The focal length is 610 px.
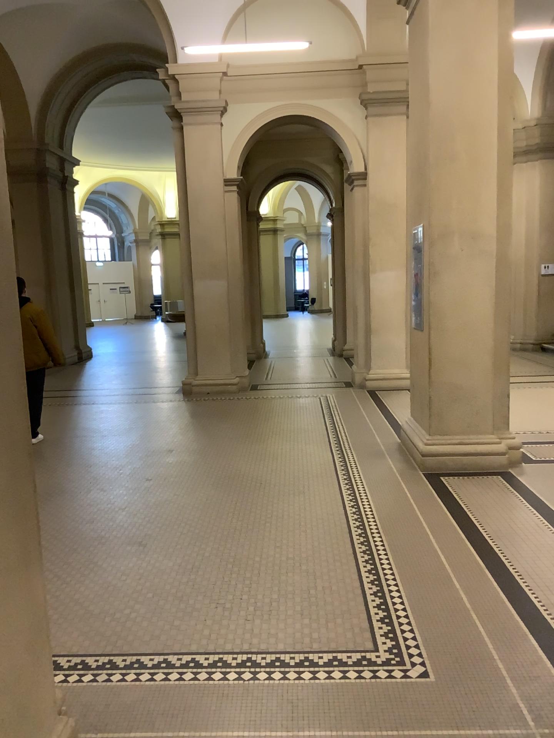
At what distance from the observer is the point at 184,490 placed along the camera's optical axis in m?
4.84

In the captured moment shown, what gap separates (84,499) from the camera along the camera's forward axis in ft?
15.4

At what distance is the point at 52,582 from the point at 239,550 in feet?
3.54

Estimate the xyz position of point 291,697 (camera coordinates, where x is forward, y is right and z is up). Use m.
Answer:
(2.41, 0.06, -1.33)

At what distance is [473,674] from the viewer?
8.22ft

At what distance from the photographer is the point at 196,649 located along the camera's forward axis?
9.00 ft

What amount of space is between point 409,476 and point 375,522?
0.97m

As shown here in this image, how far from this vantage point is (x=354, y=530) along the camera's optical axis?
156 inches

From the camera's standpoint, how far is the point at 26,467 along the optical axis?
1.82 metres

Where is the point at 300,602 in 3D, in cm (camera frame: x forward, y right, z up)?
(311, 12, -123)

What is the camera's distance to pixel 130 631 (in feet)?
9.49

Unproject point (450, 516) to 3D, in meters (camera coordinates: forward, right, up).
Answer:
(4.13, 1.17, -1.05)

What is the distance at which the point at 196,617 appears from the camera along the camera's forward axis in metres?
3.01

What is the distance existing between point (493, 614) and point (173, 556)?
1.82m

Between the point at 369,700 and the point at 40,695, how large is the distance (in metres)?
1.23

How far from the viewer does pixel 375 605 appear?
3.06m
